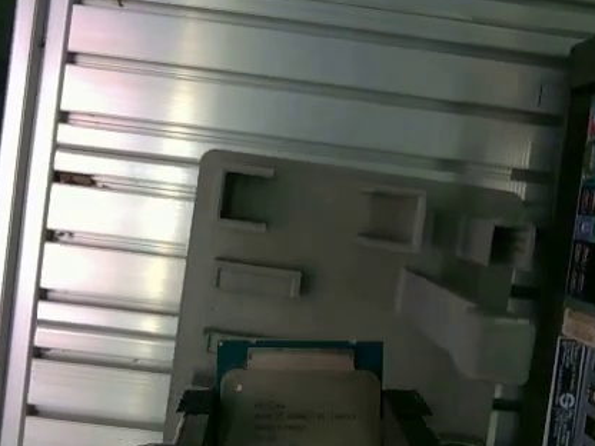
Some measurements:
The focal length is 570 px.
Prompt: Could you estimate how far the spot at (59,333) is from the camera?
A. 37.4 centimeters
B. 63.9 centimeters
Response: A. 37.4 centimeters

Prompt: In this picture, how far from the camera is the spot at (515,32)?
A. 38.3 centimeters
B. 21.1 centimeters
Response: A. 38.3 centimeters

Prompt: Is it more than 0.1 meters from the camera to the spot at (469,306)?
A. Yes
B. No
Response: A. Yes

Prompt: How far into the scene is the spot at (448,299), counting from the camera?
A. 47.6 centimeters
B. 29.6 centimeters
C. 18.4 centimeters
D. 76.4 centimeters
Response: B. 29.6 centimeters

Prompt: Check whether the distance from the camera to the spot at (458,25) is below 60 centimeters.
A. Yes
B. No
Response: A. Yes

